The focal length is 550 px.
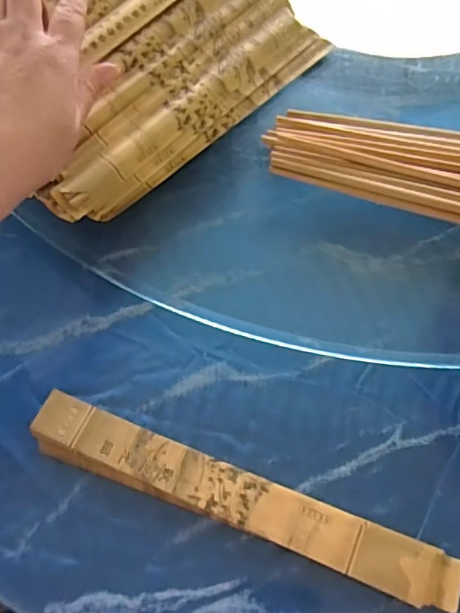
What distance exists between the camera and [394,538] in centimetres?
33.1

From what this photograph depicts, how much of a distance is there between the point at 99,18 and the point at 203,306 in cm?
23.8

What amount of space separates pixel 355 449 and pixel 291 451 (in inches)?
1.71

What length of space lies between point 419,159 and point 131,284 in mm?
234

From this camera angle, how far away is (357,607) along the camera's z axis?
327 millimetres

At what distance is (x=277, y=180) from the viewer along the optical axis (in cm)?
44.5

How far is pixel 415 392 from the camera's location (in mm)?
388

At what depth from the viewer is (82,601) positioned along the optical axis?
334mm

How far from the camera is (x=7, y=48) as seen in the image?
320 mm

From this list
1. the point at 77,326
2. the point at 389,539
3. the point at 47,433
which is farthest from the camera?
the point at 77,326

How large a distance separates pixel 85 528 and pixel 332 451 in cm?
16.8

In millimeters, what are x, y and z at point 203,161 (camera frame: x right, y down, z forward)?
(-21, -116, 445)

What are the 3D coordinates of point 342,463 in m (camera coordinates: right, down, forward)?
(0.076, 0.105, 0.368)

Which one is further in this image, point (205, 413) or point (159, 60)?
point (159, 60)

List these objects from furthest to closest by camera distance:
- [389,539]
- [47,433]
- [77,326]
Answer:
[77,326] > [47,433] > [389,539]

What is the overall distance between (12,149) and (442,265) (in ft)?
1.027

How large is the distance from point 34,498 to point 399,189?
333 millimetres

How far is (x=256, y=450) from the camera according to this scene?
0.372 m

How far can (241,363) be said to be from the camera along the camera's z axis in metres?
0.402

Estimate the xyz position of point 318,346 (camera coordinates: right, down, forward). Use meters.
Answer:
(0.059, 0.027, 0.368)

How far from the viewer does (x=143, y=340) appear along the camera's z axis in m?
0.415

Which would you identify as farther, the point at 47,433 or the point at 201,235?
the point at 201,235

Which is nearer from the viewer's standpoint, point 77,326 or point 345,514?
point 345,514
